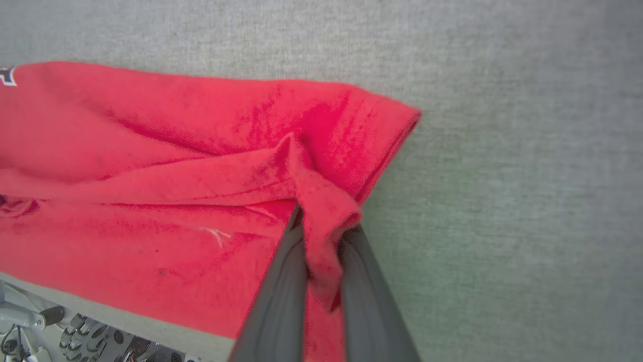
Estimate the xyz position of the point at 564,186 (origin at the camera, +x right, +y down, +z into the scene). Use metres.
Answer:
(0.091, 0.003, 0.088)

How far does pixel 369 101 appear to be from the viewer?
94mm

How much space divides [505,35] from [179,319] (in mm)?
203

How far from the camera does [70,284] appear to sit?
15.5cm

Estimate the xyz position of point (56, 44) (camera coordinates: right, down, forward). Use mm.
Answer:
(-168, -85, 145)

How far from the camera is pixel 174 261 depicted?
0.130 m

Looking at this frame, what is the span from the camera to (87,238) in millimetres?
145

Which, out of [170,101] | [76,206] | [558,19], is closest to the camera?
[558,19]

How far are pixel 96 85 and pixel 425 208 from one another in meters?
0.179

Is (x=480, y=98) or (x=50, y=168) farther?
(x=50, y=168)

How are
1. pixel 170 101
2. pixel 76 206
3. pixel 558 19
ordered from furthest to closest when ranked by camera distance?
pixel 76 206, pixel 170 101, pixel 558 19

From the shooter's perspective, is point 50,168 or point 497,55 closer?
point 497,55

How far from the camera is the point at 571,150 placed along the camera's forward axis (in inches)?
3.41

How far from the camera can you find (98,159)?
0.133 meters

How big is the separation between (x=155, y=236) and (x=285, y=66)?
0.368 feet

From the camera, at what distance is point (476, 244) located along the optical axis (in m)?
0.097

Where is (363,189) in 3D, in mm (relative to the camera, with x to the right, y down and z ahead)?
(17, 4, 100)

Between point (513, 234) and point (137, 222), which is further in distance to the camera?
point (137, 222)

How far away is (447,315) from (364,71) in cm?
10.9

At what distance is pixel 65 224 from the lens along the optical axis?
0.486 ft

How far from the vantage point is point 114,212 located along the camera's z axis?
5.33 inches

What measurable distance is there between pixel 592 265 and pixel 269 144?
0.138 meters

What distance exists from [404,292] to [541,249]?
0.056m
